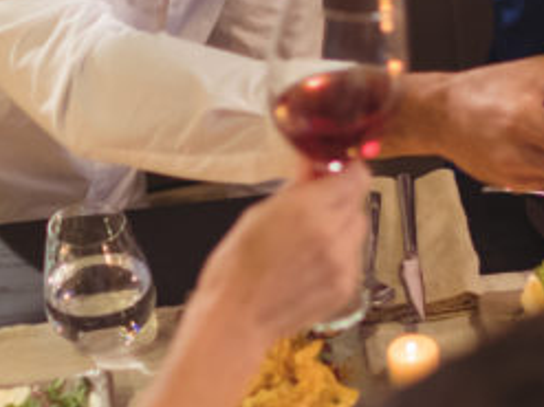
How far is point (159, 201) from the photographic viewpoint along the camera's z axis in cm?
285

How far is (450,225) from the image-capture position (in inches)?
69.9

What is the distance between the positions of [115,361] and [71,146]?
276 mm

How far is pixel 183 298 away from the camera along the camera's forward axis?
1.77 metres

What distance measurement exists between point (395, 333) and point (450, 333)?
0.06 meters

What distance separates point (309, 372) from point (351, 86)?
35cm

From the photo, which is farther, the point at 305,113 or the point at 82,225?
the point at 82,225

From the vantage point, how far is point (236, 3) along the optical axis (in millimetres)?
2478

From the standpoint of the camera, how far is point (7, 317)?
70.3 inches

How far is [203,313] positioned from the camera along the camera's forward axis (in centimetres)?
124

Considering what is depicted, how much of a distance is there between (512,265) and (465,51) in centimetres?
141

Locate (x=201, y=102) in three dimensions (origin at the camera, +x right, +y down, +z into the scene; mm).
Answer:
(-67, -99, 1733)

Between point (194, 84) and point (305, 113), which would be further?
point (194, 84)

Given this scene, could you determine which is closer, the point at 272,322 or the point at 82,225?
the point at 272,322

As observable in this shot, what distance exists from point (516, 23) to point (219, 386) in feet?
4.74

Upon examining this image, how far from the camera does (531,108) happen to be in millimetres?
1552

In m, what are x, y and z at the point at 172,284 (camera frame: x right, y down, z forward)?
(-0.10, 0.08, 1.80)

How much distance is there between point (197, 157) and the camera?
1776mm

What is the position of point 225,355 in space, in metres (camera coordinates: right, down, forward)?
(-0.03, 0.11, 1.23)

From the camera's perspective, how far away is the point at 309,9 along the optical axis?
1298mm

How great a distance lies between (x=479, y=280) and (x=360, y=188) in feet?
1.54
